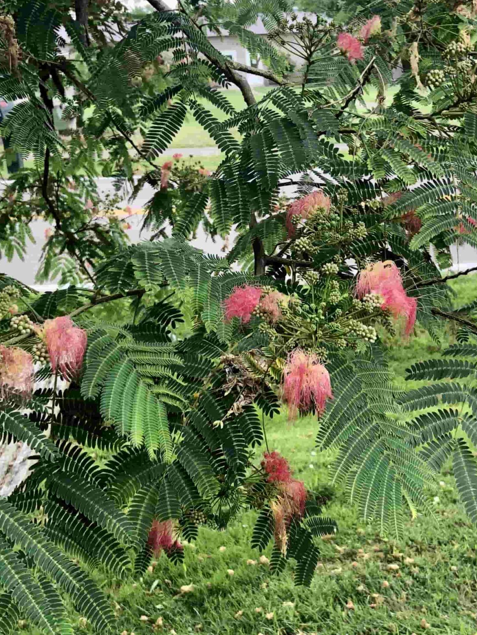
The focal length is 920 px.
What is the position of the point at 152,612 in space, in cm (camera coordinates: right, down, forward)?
(-36, 124, 381)

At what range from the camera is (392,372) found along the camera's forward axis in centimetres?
179

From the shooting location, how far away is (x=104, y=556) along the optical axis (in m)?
1.76

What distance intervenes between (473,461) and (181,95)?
110 centimetres

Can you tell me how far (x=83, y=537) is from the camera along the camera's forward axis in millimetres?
1755

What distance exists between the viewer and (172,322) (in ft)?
6.67

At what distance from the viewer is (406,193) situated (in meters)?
1.95

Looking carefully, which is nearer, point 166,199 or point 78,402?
point 78,402

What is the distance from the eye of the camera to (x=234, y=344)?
5.68 ft

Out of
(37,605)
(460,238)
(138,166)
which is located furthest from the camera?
(138,166)

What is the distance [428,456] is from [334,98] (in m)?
0.89

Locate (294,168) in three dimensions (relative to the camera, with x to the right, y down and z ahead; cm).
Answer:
(12, -31, 193)

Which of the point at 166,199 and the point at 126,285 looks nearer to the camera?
the point at 126,285

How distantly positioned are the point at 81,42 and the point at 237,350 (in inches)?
48.0

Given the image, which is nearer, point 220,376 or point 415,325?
point 220,376

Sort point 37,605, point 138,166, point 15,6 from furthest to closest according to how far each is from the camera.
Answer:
point 138,166 → point 15,6 → point 37,605

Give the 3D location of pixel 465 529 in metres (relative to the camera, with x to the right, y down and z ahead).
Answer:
(1.07, 1.00, 4.24)

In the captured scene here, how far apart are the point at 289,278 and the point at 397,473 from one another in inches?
26.5

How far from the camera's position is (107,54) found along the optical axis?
2.29 metres

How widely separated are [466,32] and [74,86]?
120 cm

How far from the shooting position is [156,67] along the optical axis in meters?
2.32

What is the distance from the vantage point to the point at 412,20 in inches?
88.1

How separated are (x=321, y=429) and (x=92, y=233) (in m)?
2.14
